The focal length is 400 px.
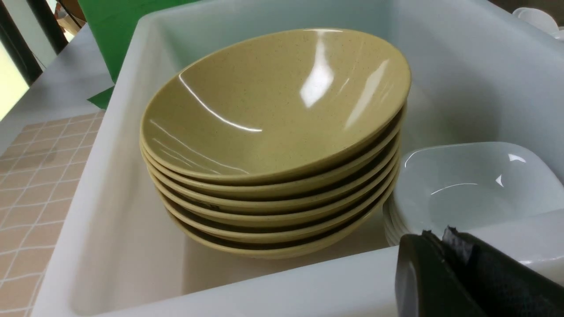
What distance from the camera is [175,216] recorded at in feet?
0.963

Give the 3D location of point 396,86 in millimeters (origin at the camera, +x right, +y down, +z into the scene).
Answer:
(84, -57, 297)

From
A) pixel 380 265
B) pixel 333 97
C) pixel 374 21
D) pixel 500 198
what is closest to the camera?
pixel 380 265

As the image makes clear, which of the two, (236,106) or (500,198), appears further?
(236,106)

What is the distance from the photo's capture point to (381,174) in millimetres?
269

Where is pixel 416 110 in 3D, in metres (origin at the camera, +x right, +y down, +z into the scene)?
(0.164, -0.066, 0.492)

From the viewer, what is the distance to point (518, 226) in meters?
0.188

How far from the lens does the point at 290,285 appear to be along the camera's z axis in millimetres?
181

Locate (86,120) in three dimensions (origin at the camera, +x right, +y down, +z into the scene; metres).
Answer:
(-0.329, -0.072, 0.668)

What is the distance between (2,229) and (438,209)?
0.490 meters

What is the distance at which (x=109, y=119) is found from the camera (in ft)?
1.133

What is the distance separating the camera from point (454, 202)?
0.304 meters

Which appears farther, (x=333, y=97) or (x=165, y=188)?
(x=333, y=97)

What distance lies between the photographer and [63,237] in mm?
244

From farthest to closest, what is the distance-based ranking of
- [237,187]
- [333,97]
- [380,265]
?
1. [333,97]
2. [237,187]
3. [380,265]

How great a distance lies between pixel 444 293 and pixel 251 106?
13.23 inches

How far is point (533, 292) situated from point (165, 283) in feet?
0.934

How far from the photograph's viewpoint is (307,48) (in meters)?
0.391

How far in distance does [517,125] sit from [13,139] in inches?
28.17

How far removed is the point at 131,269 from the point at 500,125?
336 mm

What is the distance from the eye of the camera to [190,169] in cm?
32.8

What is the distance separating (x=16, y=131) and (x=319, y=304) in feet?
2.290
